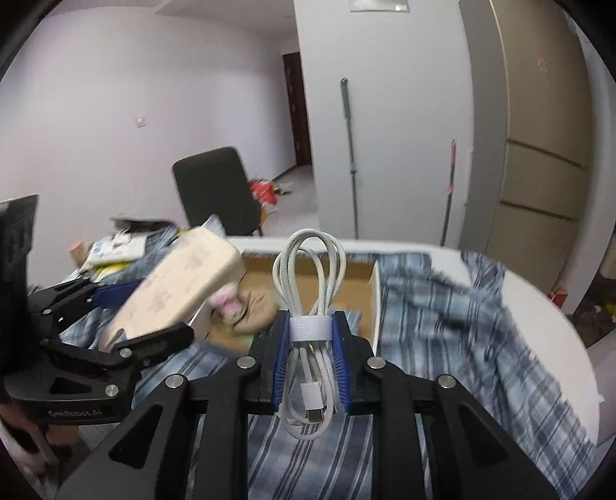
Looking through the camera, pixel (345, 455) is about 17.2 centimetres away.
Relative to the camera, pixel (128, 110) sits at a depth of 112.0 centimetres.
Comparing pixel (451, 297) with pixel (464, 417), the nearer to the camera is pixel (464, 417).
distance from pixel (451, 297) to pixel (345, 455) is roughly 24.4 centimetres
